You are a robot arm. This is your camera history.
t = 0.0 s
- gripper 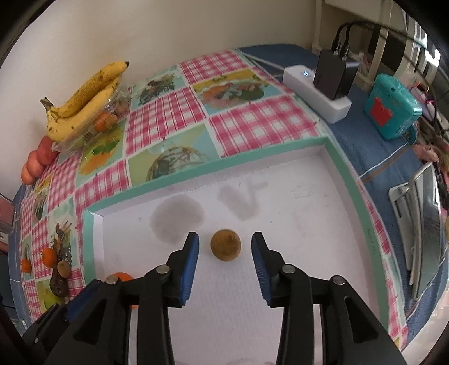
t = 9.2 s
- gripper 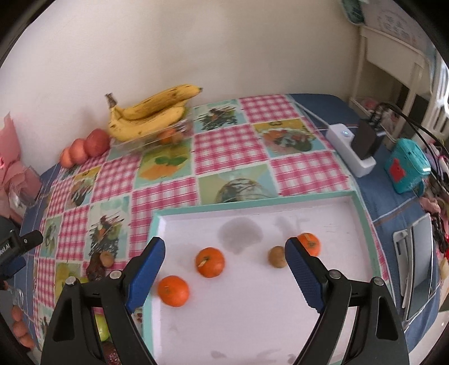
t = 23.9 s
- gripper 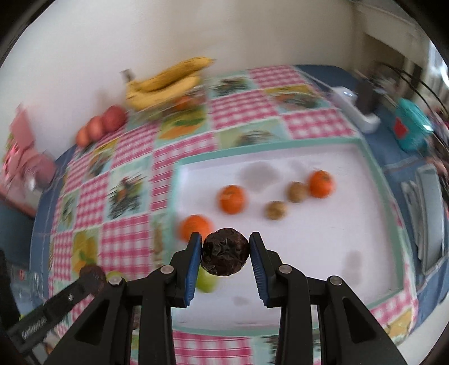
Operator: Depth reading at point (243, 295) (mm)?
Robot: about 175 millimetres
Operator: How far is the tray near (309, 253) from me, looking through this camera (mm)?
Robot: about 179 millimetres
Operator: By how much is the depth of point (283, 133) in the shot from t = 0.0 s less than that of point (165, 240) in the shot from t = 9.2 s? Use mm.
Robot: 45 millimetres
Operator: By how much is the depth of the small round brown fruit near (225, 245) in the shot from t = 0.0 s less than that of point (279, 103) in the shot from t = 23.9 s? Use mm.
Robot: 163 millimetres
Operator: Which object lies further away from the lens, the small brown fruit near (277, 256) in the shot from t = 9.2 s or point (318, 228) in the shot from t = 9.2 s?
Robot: point (318, 228) in the shot from t = 9.2 s
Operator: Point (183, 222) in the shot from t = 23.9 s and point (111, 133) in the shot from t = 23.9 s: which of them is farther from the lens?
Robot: point (111, 133) in the shot from t = 23.9 s
